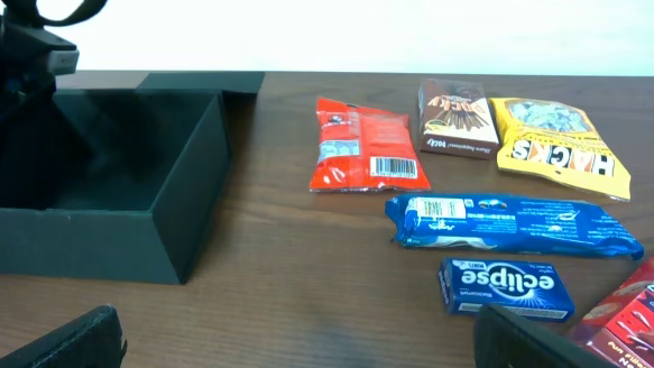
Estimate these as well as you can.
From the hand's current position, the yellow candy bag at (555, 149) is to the right.
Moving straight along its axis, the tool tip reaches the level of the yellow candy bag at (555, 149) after 0.274m.
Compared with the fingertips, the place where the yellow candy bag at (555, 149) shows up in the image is higher.
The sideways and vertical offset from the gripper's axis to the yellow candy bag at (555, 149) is 0.258m to the right and 0.031m down.
